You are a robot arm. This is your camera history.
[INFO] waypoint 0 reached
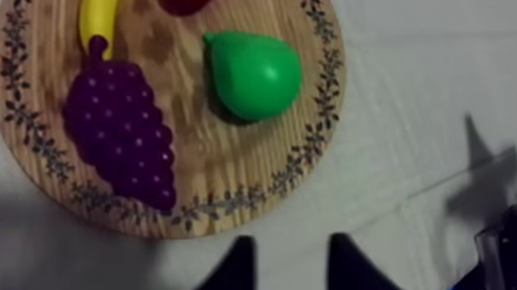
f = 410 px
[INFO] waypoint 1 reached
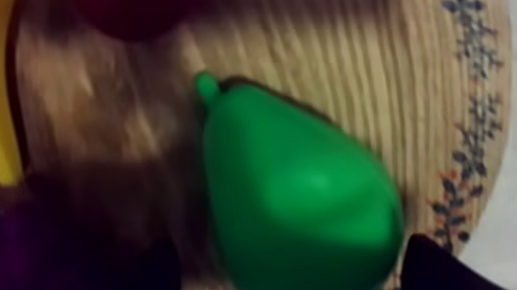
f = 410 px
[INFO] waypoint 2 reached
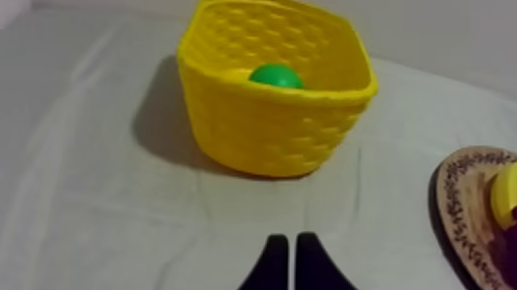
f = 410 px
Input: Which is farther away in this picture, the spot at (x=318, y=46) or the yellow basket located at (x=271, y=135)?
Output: the spot at (x=318, y=46)
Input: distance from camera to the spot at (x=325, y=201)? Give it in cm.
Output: 40.3 centimetres
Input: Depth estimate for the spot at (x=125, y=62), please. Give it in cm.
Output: 54.1 centimetres
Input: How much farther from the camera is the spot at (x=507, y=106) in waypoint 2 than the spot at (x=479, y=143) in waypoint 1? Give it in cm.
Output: 52.5 centimetres
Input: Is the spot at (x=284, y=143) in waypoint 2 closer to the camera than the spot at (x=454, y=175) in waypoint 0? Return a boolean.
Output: true
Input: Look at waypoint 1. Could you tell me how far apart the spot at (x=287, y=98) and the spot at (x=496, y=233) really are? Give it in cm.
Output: 14.5 centimetres
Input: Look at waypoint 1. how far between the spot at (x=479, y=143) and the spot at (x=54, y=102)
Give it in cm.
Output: 19.1 centimetres
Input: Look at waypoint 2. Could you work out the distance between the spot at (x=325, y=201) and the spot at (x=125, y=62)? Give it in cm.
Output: 33.9 centimetres
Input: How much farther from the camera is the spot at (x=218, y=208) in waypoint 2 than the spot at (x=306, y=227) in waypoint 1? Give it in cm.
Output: 25.4 centimetres
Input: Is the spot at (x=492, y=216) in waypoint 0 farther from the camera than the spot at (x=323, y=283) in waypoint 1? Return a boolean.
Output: true
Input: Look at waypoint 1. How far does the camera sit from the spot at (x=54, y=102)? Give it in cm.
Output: 15.9 centimetres
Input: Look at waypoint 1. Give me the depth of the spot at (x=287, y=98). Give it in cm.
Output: 16.4 centimetres
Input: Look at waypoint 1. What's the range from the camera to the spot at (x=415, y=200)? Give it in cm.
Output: 17.4 centimetres
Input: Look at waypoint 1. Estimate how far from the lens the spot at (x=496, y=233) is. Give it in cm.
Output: 19.7 centimetres
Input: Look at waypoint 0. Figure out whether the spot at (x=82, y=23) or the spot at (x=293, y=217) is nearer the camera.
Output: the spot at (x=82, y=23)
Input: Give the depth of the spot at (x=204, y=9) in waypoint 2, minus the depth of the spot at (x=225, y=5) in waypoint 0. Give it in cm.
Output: 8.8 centimetres
